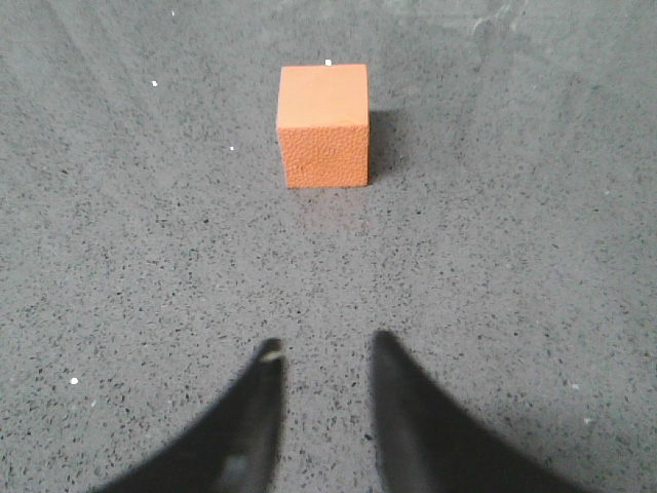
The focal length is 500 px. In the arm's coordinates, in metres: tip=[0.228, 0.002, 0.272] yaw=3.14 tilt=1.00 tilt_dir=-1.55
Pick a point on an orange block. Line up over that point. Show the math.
Orange block: at (322, 127)
Spot straight below the gripper: below the picture
Gap right in the picture ≈ -0.010 m
Gap up in the picture ≈ 0.202 m
Picture right, in the arm's axes = (cos(yaw), sin(yaw)) = (cos(3.14), sin(3.14)) = (-1.000, 0.002)
Picture up, in the arm's axes = (-sin(yaw), cos(yaw)) = (-0.002, -1.000)
Move = gap right · picture right + gap up · picture up = -0.010 · (-1.000, 0.002) + 0.202 · (-0.002, -1.000) = (0.010, -0.202) m
Target = tip + move = (0.228, 0.002) + (0.010, -0.202) = (0.238, -0.200) m
Distance to move = √(0.010² + (-0.202)²) = 0.202 m
Already lined up (within 0.02 m)? 0.202 ≥ 0.02, so no
